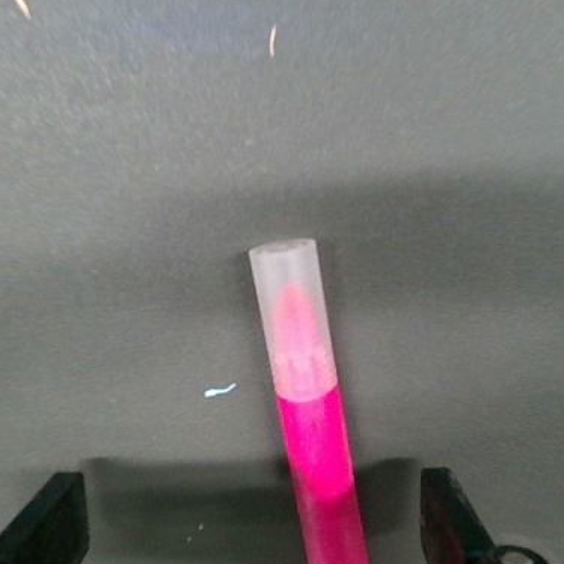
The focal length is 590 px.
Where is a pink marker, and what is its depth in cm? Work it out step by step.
Pixel: (285, 273)
Opposite edges: (286, 449), (346, 439)
Size in the image = √((346 − 286)² + (449 − 439)²) = 61 px
Physical size ≈ 1.5 cm
Depth = focal length × physical size / size in the image = 590 × 1.5 / 61 = 14.5 cm
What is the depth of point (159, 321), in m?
0.143
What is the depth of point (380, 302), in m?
0.142
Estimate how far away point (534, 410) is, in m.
0.149
